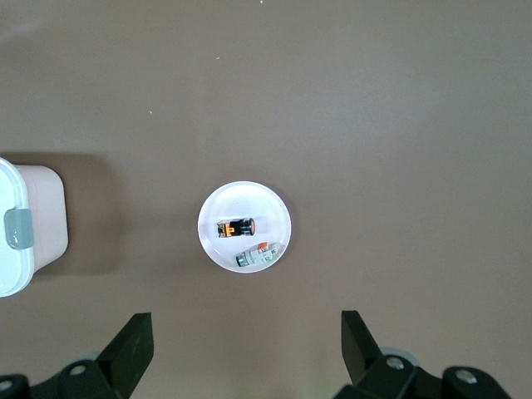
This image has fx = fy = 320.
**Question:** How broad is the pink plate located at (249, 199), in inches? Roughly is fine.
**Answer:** 7 in

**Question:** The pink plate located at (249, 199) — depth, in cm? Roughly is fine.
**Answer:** 64 cm

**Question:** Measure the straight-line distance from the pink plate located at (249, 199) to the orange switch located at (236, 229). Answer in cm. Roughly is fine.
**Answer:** 7 cm

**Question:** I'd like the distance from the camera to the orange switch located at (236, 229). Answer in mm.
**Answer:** 615 mm

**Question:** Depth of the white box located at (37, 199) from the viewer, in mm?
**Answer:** 562 mm

